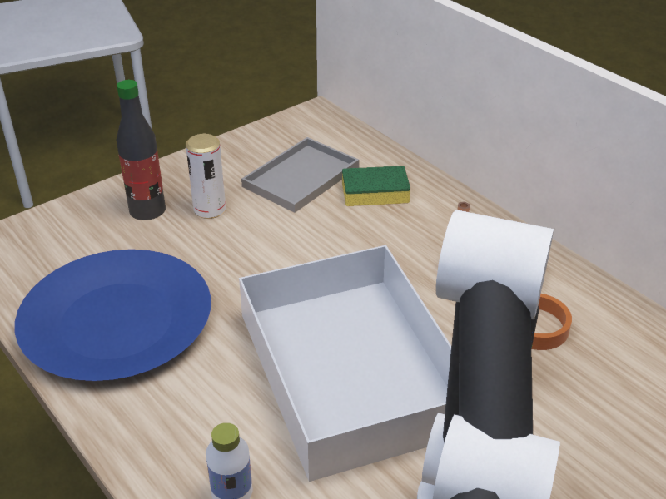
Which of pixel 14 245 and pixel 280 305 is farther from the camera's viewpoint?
pixel 14 245

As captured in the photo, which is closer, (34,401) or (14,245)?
(14,245)

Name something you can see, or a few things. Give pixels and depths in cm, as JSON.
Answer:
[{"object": "sponge", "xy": [375, 185], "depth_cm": 145.4}, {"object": "plate", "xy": [112, 314], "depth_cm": 125.1}]

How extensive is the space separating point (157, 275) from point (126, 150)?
8.05 inches

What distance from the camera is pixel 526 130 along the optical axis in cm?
134.6

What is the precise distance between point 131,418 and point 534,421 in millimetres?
508

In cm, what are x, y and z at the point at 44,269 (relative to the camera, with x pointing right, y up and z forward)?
(-43.8, -3.0, 133.6)

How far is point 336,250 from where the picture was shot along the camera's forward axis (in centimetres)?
137.0

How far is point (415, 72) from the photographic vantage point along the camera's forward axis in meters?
1.498

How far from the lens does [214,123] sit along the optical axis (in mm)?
2973

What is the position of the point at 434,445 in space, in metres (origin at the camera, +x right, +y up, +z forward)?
(0.104, -0.202, 0.906)

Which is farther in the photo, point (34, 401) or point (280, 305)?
point (34, 401)

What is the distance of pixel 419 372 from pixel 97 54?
5.264 feet

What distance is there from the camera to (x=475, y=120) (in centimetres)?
142.6

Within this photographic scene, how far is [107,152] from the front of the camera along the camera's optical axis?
283.1 centimetres

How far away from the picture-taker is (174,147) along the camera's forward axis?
2854mm

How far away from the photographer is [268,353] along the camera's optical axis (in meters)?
1.110

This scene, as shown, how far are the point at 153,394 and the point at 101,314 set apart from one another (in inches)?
6.95
